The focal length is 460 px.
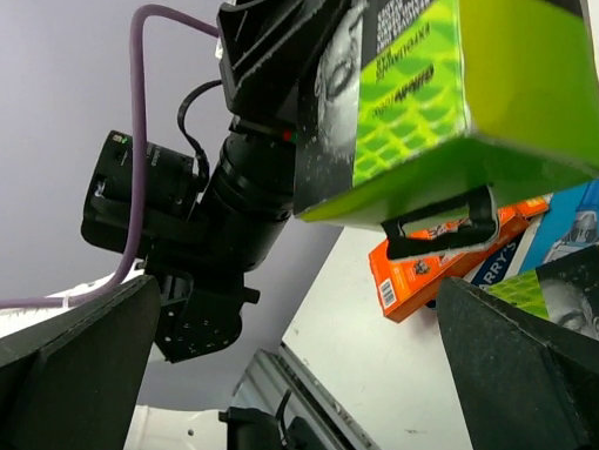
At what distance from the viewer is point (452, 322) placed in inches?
5.27

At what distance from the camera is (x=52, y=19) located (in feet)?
1.919

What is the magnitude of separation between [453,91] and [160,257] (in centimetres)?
23.0

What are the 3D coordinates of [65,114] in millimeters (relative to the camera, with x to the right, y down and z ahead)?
(-313, -148, 611)

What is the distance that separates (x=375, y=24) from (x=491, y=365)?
0.110 meters

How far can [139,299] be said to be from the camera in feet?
0.438

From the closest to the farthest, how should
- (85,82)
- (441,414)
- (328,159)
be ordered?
(328,159), (441,414), (85,82)

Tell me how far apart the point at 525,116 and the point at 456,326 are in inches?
2.32

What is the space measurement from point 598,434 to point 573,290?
28.6 centimetres

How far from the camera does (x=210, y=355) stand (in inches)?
30.06

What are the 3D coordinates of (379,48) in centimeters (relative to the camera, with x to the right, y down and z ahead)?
(2.5, -5.5, 14.4)

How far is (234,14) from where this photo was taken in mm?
238

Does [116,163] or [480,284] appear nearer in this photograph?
[116,163]

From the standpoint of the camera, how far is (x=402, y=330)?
1.806ft

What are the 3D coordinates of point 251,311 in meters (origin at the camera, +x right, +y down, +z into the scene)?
(-0.080, 0.146, 0.782)

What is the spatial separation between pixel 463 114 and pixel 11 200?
25.62 inches

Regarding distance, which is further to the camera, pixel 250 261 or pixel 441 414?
pixel 441 414

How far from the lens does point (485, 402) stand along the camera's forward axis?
0.110 metres

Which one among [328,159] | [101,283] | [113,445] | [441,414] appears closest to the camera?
[113,445]

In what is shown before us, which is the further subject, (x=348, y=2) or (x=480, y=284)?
(x=480, y=284)

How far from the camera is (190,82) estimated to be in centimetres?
67.0

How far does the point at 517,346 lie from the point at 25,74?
0.668 m

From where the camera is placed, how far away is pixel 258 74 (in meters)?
0.190
